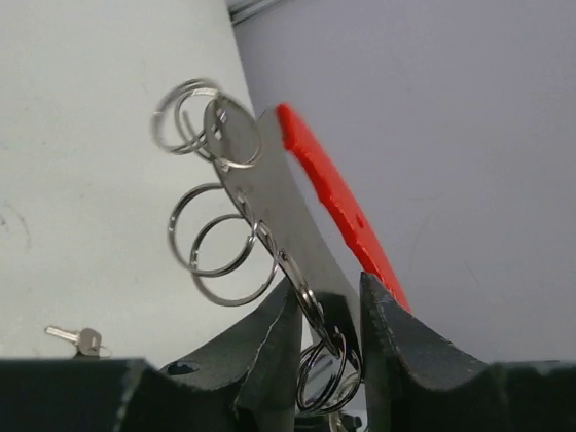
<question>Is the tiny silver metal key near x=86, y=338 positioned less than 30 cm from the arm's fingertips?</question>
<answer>No</answer>
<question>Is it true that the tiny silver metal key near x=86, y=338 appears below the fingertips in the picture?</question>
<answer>Yes</answer>
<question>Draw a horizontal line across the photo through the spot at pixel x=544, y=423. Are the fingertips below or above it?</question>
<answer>Above</answer>
